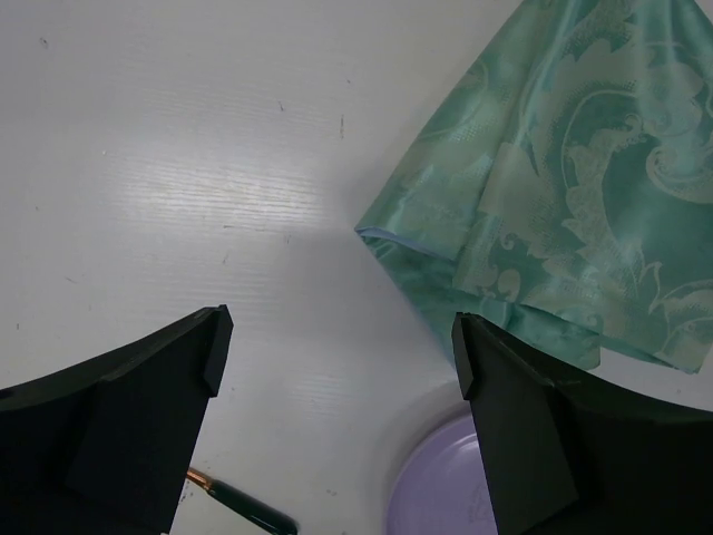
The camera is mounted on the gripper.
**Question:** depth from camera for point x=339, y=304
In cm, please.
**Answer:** The camera is 33.8 cm from point x=339, y=304.

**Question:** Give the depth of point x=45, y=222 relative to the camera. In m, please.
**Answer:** It's 0.319 m away.

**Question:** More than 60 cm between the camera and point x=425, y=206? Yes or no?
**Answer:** no

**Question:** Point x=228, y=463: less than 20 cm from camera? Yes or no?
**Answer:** no

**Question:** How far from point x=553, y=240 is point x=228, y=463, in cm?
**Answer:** approx 30.3 cm

